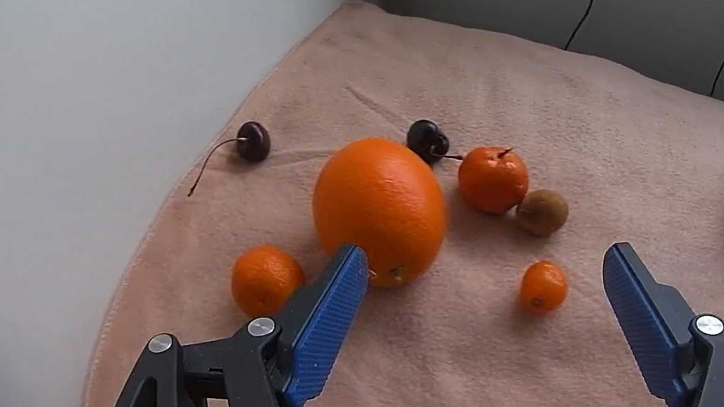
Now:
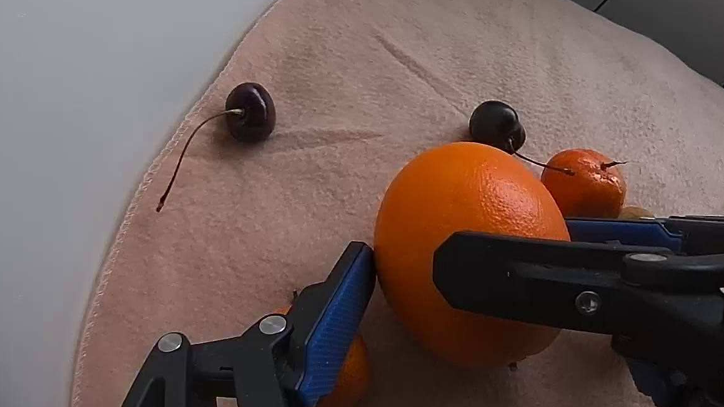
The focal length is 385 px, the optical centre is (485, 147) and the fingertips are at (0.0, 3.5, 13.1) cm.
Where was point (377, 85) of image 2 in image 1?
[344, 120]
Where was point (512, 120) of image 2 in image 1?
[432, 132]
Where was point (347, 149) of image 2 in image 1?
[318, 162]
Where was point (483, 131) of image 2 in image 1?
[411, 142]
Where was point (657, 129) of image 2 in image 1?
[592, 131]
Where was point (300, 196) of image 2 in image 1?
[283, 192]
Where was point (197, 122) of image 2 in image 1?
[216, 145]
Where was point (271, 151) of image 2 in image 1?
[267, 166]
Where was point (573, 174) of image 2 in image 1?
[474, 163]
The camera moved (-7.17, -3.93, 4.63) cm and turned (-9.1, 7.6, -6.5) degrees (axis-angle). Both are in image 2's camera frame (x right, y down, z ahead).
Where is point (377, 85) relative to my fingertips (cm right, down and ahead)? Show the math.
Same point in image 1: (344, 120)
Lens distortion: too large to triangulate
Estimated depth: about 18.6 cm
Right of the camera: about -5.4 cm
Down from the camera: about -3.1 cm
Offset = (right, down, depth) - fingertips = (-5.4, -3.1, 18.6) - (0.0, 3.5, 13.1) = (-5.4, -6.6, 5.5) cm
Would the fingertips close on that exact spot? no
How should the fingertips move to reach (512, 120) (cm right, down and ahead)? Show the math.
Same point in image 1: (432, 132)
Lens distortion: small
Corrected for the turn = (432, 132) rotated by (9.1, -7.6, 6.5) degrees = (383, 59)
Shift in x = 383 - 512 = -129 px
Pixels from centre = 383 - 485 = -102 px
Depth = (focal length * move right - pixels from centre * move ahead) / shift = (385 * (-7.17) - (-102) * 4.63) / (-129) = (-2760.45 - (-472.26)) / (-129) = -2288.19 / (-129) = 17.7 cm
Right of the camera = (x - centre x) * depth / focal length = (512 - 485) * 17.7 / 385 = 1.2 cm
Down from the camera = (y - centre y) * depth / focal length = (120 - 147) * 17.7 / 385 = -1.2 cm
Offset = (right, down, depth) - fingertips = (1.2, -1.2, 17.7) - (0.0, 3.5, 13.1) = (1.2, -4.7, 4.6) cm
Would the fingertips close on that exact spot? no
